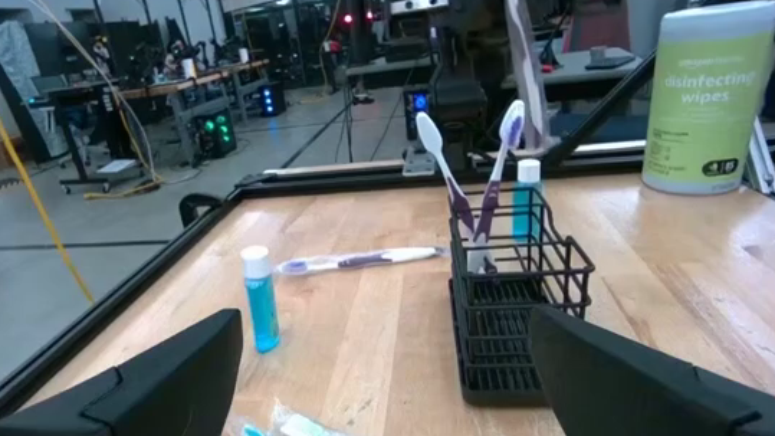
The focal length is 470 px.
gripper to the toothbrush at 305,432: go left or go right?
I'd say left.
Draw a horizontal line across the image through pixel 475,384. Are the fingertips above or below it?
In the image, the fingertips are above pixel 475,384.
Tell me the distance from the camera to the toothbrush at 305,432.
Its depth is about 312 mm.
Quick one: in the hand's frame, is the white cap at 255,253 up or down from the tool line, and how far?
You'd move 85 mm down.
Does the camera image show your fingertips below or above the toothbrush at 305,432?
In the camera image, the fingertips are above the toothbrush at 305,432.
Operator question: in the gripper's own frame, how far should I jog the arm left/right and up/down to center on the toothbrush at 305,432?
It's 34 mm left and 171 mm down.
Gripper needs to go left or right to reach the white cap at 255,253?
Left, as far as I can tell.
